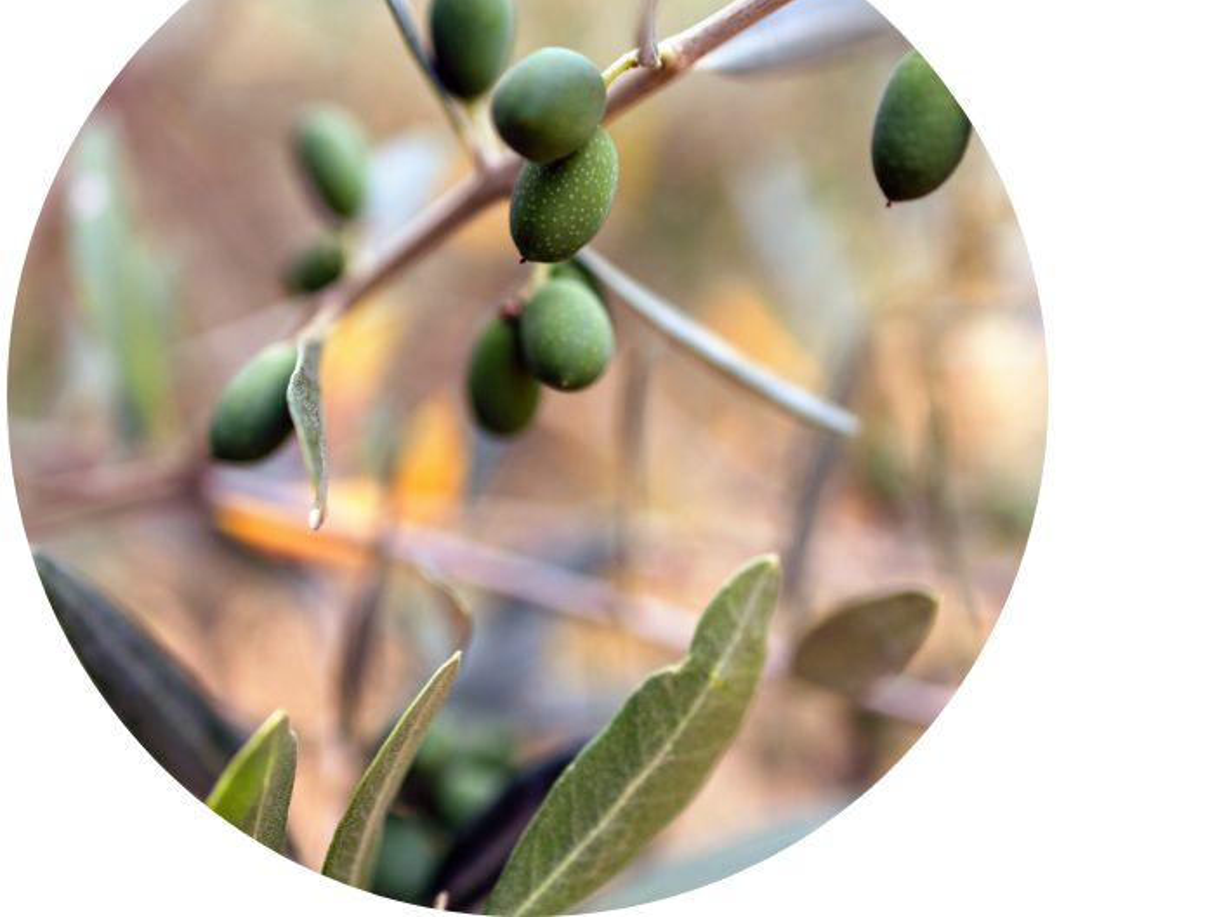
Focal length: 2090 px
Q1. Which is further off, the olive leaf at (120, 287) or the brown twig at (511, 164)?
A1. That would be the olive leaf.

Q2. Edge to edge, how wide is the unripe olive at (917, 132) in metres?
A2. The unripe olive at (917, 132): about 0.012 metres.

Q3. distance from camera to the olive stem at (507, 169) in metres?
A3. Roughly 0.281 metres from the viewpoint.

